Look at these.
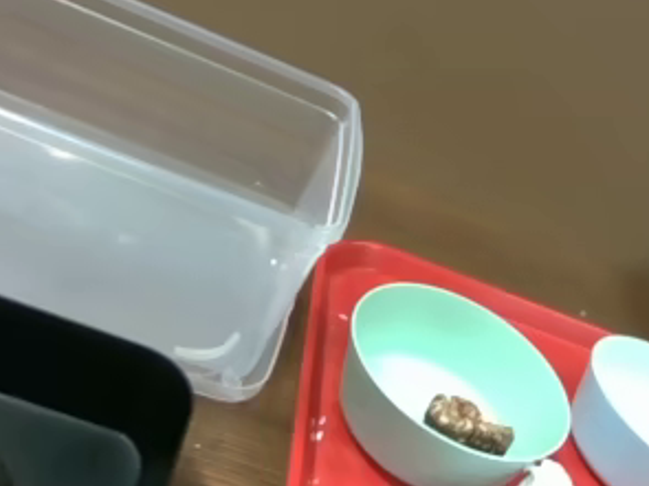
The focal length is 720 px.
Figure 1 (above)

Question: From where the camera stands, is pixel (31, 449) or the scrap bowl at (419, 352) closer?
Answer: pixel (31, 449)

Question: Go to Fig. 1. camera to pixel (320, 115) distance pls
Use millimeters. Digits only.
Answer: 442

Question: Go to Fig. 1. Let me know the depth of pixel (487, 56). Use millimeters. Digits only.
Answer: 574

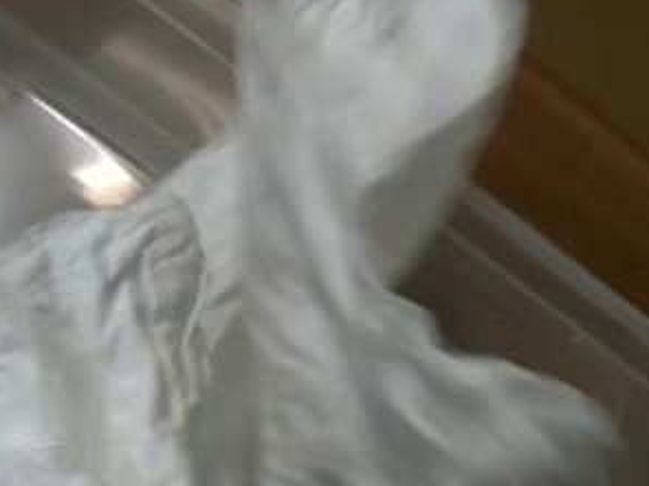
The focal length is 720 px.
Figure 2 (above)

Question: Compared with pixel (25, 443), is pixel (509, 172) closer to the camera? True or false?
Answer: False

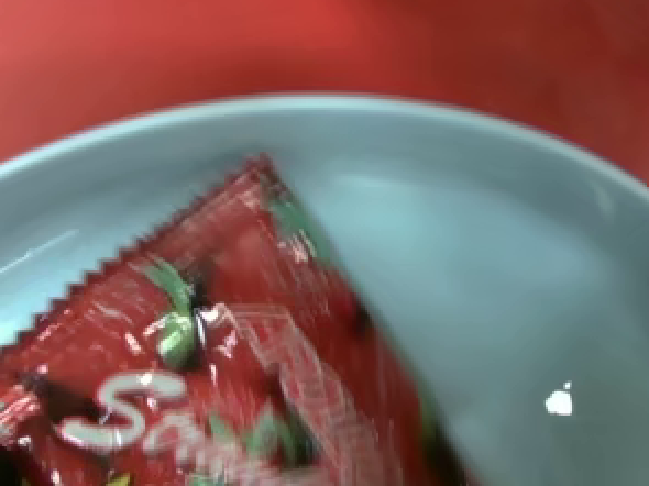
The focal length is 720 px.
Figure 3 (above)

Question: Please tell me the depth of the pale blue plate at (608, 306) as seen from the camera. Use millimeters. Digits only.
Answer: 115

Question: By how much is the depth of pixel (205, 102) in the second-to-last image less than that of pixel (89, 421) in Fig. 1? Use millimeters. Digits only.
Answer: 88

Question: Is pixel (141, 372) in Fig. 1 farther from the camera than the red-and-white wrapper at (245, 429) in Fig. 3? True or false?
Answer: True

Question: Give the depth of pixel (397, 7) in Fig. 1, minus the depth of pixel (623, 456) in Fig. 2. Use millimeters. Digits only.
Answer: 336

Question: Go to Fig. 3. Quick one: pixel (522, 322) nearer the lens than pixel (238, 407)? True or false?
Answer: False

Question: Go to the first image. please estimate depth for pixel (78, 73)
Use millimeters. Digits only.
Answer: 447

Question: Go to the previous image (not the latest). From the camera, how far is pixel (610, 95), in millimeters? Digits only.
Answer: 323

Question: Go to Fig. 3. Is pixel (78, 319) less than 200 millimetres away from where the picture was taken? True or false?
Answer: True

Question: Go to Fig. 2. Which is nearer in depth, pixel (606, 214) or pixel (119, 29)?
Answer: pixel (119, 29)

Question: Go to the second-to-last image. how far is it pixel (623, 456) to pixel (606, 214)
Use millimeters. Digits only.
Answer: 134

